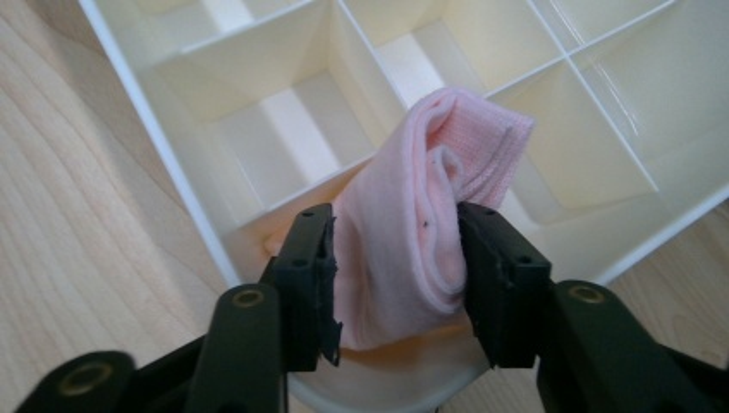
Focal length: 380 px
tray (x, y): [162, 136]
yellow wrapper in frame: no
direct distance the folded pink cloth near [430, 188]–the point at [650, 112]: 15.5 centimeters
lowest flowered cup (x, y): no lowest flowered cup in view
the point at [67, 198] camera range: 15.1 centimeters
